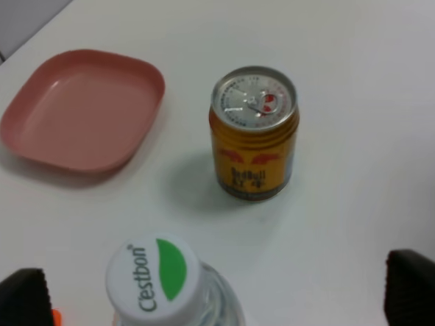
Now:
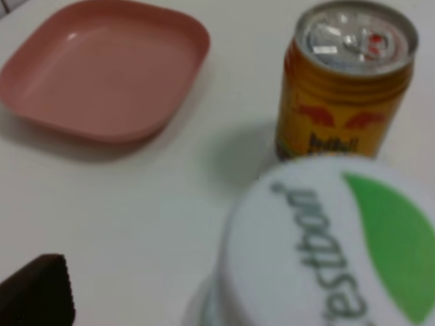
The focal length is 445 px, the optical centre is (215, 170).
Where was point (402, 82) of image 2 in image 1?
[290, 129]
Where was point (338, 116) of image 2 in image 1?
[245, 157]
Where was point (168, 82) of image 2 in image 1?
[135, 118]
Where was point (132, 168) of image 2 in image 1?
[107, 194]
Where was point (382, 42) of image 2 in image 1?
[274, 101]
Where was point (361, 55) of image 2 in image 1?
[258, 112]
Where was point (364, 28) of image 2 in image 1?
[263, 90]
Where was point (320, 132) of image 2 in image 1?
[237, 166]
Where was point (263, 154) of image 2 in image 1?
[210, 176]
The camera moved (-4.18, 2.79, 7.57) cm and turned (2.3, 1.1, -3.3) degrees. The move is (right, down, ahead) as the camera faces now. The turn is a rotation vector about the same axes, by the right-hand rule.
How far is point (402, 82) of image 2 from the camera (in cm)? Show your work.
Match in image 1: (290, 129)
Lens distortion: small
With the camera's turn undone = (290, 129) rotated by (-2.3, -1.1, 3.3) degrees = (283, 151)
Shift in x = 283 - 402 = -119 px
Pixels from centre = 283 - 215 = 68 px
Depth = (focal length * move right - pixels from centre * move ahead) / shift = (445 * (-4.18) - 68 * 7.57) / (-119) = (-1860.1 - 514.76) / (-119) = -2374.86 / (-119) = 20.0 cm
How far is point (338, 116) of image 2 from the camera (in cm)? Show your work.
Match in image 1: (245, 157)
Lens distortion: small
With the camera's turn undone = (245, 157) rotated by (-2.3, -1.1, 3.3) degrees = (237, 176)
Shift in x = 237 - 338 = -101 px
Pixels from centre = 237 - 215 = 22 px
Depth = (focal length * move right - pixels from centre * move ahead) / shift = (445 * (-4.18) - 22 * 7.57) / (-101) = (-1860.1 - 166.54) / (-101) = -2026.64 / (-101) = 20.1 cm
